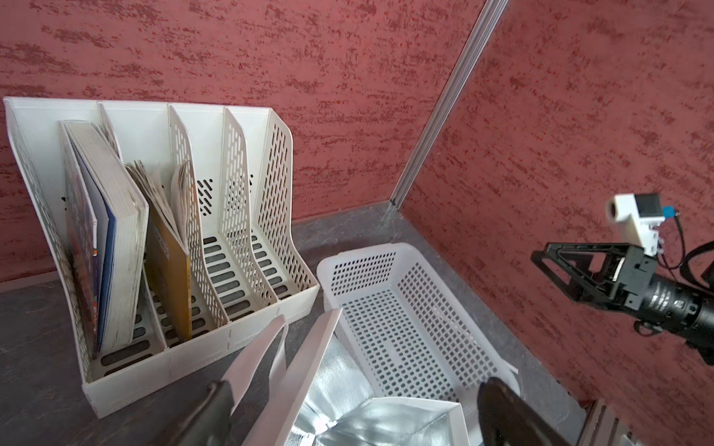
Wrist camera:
### Which one is closer up, the point at <159, 48> or the point at <403, 235>?
the point at <159, 48>

### What's the depth of the point at <372, 269> in this frame?
approximately 64.3cm

### How far away does the point at <104, 254> sit from the point where this was shot?
approximately 31.3cm

### Tell me how far into the scene the point at <648, 157> sits, measured from the camera.
approximately 56.3cm

### Could you estimate how far the point at <343, 16> is from the camera?
approximately 50.6cm

### Tell me if the point at <600, 288> is beyond 10cm from the camera.
yes

